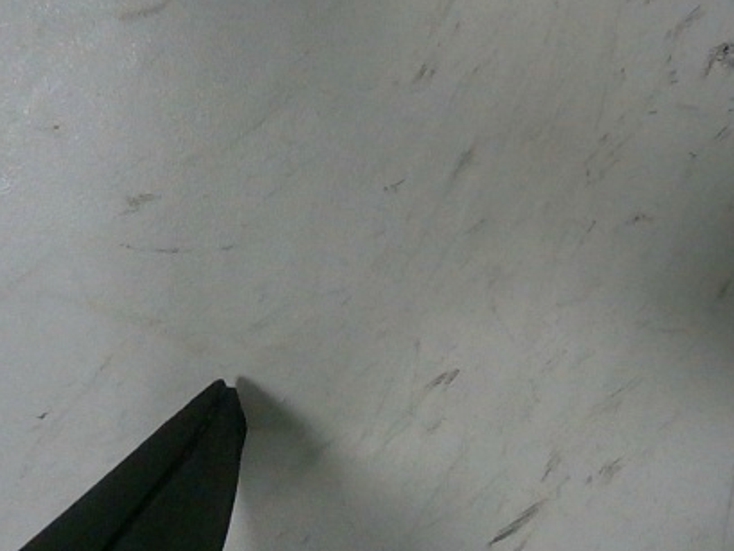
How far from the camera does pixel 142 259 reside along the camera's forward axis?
0.333 feet

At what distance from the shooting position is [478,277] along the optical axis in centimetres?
10.2

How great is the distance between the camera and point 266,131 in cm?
9.9

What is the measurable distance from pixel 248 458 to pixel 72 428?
25 millimetres

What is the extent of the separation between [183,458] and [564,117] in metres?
0.066

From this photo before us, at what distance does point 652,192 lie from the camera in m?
0.100

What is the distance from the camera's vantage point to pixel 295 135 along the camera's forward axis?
9.9cm

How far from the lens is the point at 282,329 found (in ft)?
0.340

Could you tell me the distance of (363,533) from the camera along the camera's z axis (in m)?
0.109

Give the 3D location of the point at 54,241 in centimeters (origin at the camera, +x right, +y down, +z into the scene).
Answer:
(-4.2, -0.5, 10.2)

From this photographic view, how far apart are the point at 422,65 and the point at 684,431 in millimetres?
67

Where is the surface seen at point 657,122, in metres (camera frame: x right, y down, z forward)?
(0.042, -0.022, 0.098)

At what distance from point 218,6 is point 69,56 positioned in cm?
2.1

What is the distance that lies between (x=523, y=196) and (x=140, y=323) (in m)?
0.056

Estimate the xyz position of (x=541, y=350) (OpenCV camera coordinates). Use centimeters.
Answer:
(2.6, 1.1, 10.4)

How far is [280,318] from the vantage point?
10.3 cm

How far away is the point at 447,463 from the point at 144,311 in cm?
4.9

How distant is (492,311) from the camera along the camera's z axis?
0.338 feet
